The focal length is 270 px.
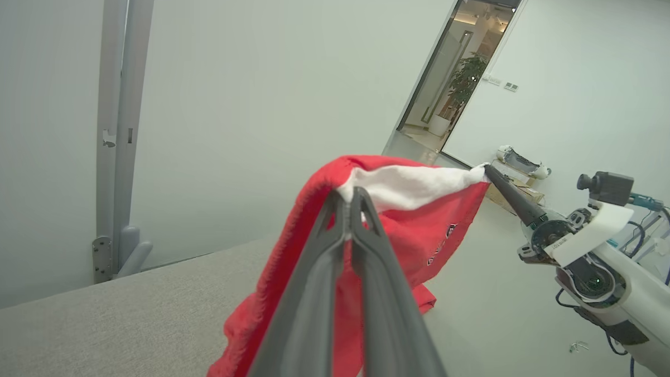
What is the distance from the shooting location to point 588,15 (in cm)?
280.6

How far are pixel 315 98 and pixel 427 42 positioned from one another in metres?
0.558

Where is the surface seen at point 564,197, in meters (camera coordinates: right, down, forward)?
(2.764, 0.115, 3.166)

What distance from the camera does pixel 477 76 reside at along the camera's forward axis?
3.928 meters

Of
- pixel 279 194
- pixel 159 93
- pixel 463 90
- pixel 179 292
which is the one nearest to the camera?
pixel 179 292

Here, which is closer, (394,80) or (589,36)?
(394,80)

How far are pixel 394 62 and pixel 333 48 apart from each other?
30.5 centimetres

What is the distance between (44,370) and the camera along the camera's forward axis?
0.294 meters

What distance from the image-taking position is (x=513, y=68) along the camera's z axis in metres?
3.385

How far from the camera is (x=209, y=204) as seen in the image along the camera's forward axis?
79.8 cm

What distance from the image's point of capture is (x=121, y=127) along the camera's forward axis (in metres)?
0.544

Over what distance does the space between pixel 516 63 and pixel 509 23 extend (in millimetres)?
560

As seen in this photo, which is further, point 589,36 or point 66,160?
point 589,36

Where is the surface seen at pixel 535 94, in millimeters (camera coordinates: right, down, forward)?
(2494, -1175, 3250)

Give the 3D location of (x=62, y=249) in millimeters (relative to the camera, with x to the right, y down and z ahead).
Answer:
(-598, 134, 579)

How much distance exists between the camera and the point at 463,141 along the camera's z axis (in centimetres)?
393.0

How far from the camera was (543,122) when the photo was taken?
3.216 metres

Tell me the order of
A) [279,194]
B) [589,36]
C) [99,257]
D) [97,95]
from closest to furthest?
[97,95]
[99,257]
[279,194]
[589,36]

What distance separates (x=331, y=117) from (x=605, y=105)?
3600mm

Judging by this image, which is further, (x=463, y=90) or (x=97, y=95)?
(x=463, y=90)

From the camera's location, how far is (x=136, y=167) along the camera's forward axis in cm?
60.9

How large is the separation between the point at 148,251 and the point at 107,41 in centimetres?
53.3

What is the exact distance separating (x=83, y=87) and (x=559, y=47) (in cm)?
429.6
